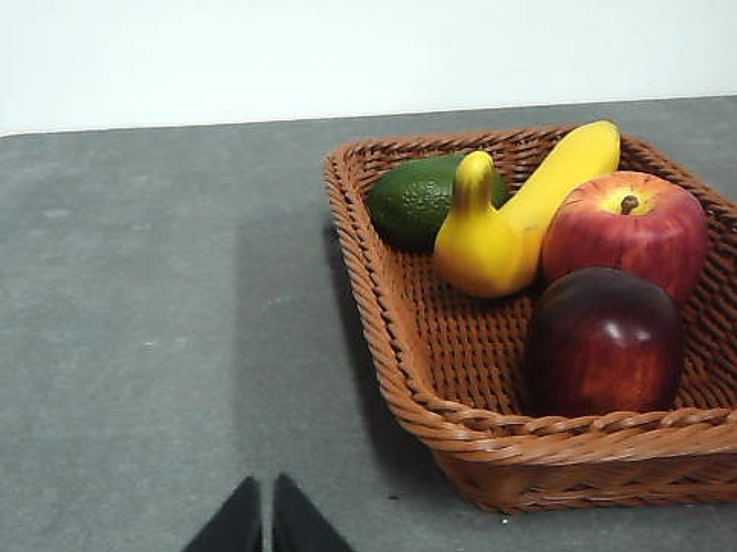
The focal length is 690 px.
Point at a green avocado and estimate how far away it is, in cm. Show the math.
Location: (421, 198)
Opposite edges: (396, 245), (421, 158)
Size in pixels = √((421 - 396)² + (245 - 158)²) = 91 px
Actual size ≈ 5.3 cm
Depth = focal length · actual size / size in pixels = 690 · 5.3 / 91 = 40.2 cm
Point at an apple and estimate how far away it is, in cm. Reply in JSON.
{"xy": [627, 229], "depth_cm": 30.5}
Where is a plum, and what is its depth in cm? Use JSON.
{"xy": [606, 342], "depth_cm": 25.5}
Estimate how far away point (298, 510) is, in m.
0.106
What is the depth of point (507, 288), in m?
0.346
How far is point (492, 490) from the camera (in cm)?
25.0
